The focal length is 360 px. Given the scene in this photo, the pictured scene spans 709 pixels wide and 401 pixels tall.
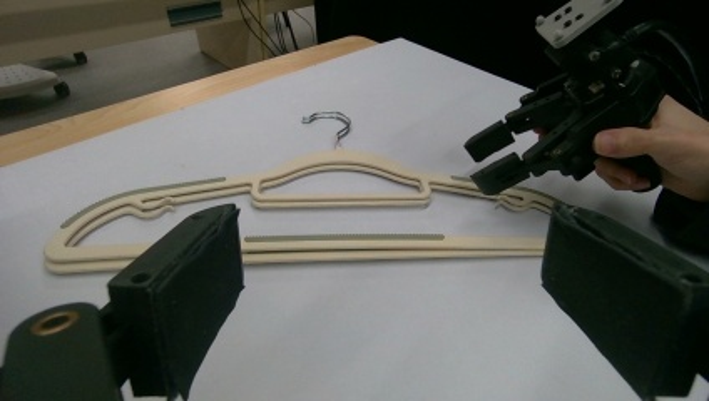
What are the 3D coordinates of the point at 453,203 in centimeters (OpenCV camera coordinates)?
(8.9, 0.2, 32.6)

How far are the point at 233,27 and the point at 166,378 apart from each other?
74.44 inches

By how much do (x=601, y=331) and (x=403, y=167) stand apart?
0.28 metres

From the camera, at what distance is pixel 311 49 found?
2.011ft

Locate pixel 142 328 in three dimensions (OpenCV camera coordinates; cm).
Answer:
(-3.7, 2.2, 6.3)

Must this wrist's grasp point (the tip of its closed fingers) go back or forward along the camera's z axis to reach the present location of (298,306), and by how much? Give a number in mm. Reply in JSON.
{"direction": "forward", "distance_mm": 126}

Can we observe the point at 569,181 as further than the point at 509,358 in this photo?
Yes

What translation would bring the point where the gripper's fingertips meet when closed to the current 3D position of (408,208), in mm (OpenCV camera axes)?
(37, -1, 204)

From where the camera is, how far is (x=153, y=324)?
0.06 m

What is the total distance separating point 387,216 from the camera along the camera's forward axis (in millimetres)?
307

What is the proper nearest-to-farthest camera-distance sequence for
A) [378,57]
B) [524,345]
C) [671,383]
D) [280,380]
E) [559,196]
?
[671,383], [280,380], [524,345], [559,196], [378,57]

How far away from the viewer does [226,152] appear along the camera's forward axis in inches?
13.96

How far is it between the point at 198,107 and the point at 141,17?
1.13 metres

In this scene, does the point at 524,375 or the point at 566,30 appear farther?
the point at 566,30

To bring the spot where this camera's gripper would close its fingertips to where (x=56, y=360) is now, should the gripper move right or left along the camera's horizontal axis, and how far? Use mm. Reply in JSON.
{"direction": "left", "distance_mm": 54}

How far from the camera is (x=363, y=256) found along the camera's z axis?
269 mm

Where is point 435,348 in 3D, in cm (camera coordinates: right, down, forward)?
(5.0, 9.2, 22.5)

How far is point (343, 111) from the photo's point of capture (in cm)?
43.1

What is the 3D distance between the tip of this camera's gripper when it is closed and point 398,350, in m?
0.14

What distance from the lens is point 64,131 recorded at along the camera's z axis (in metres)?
0.40

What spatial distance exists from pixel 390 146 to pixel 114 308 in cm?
33.9

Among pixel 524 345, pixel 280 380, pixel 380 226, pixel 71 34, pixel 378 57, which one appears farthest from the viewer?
pixel 71 34

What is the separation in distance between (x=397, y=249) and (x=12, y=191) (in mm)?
318

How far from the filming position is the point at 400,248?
27.8 centimetres

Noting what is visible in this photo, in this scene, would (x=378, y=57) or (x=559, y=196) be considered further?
(x=378, y=57)

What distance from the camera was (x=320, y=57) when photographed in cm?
58.6

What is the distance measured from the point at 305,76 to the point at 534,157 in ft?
1.08
